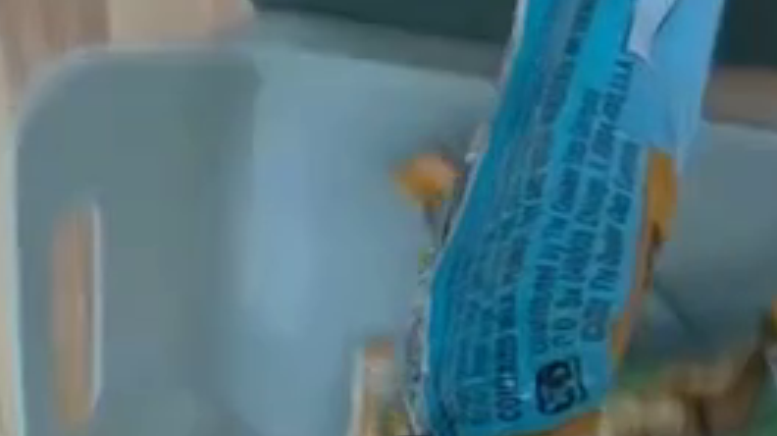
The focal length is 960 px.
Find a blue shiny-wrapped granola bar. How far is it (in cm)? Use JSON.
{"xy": [569, 219], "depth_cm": 8.9}
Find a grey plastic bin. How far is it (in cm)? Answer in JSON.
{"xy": [145, 337], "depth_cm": 28.9}
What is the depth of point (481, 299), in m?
0.09
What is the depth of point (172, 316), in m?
0.29
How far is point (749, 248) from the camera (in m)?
0.24
